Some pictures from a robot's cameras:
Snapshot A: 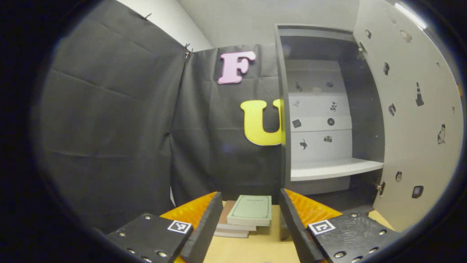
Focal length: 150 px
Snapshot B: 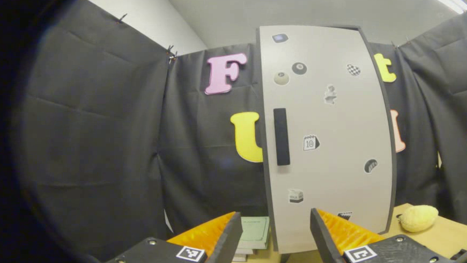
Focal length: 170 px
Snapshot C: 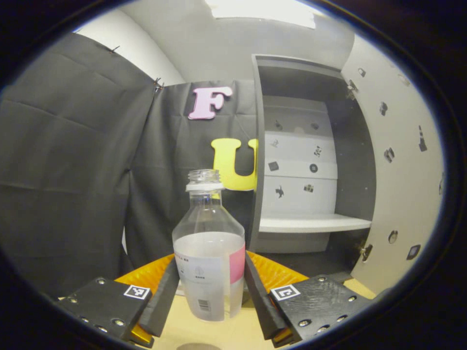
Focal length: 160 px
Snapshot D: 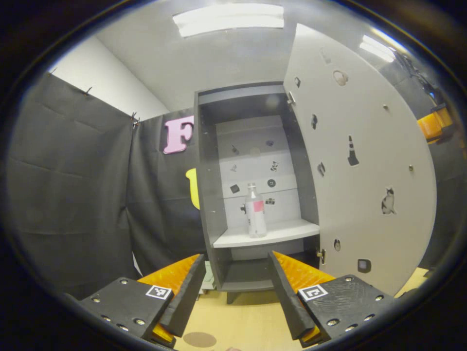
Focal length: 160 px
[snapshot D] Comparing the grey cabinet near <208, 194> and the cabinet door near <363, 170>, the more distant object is the grey cabinet.
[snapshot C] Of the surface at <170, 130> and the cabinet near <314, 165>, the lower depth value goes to the cabinet near <314, 165>.
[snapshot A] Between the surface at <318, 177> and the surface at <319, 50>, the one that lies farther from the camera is the surface at <319, 50>.
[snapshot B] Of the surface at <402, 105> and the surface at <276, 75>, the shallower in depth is the surface at <276, 75>.
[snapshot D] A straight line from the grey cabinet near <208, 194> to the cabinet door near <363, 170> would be eighteen inches long.
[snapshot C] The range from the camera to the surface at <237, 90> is forty inches.
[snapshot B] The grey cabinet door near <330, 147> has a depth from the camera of seventeen inches.
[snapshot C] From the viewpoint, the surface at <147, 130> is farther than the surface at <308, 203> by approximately thirteen inches.
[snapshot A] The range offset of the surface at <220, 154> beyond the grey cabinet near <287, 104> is twenty-one inches.
